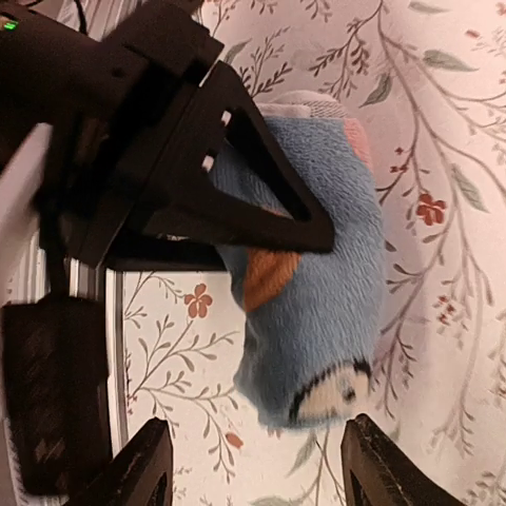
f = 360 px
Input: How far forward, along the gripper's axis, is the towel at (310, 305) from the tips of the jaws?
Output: Around 40 millimeters forward.
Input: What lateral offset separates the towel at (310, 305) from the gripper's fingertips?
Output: Around 19 millimeters right.
